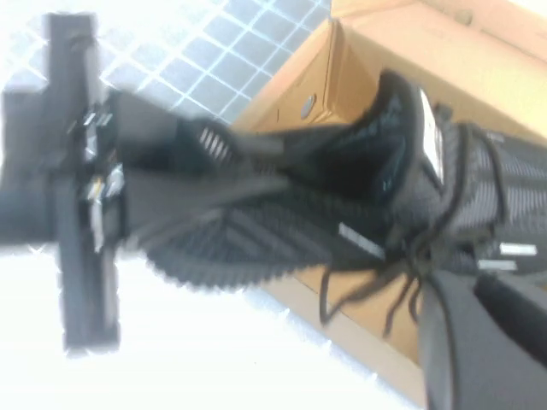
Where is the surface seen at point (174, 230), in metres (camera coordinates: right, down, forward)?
(-0.034, 0.007, 0.191)

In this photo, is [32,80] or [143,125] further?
[32,80]

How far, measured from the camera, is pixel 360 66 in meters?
0.49

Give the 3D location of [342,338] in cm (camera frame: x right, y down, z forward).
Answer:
(6.8, 11.4, 46.3)

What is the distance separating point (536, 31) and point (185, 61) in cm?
37.9

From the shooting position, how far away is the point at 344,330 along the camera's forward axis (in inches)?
16.69

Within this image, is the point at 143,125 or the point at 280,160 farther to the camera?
the point at 280,160

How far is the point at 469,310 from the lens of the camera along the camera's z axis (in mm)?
96

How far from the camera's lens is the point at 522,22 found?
0.53 metres

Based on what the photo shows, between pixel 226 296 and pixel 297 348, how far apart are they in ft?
0.27

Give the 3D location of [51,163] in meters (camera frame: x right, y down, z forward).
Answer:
(-0.075, -0.017, 0.181)

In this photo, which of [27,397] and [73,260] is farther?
[27,397]

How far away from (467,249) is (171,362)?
0.31 metres

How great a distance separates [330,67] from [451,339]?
1.436ft

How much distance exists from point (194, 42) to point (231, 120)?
11.9cm

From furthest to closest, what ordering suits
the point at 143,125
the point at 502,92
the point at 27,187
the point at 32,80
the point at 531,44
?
1. the point at 32,80
2. the point at 531,44
3. the point at 502,92
4. the point at 143,125
5. the point at 27,187

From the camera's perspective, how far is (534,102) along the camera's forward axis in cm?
41.4

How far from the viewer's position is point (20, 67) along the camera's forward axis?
0.61 meters

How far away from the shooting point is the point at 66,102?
0.631 ft

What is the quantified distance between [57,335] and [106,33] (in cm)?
36.0

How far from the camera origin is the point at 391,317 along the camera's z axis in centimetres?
46.5

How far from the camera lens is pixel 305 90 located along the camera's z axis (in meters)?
0.48

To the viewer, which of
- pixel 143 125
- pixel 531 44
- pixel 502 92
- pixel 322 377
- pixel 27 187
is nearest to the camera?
pixel 27 187
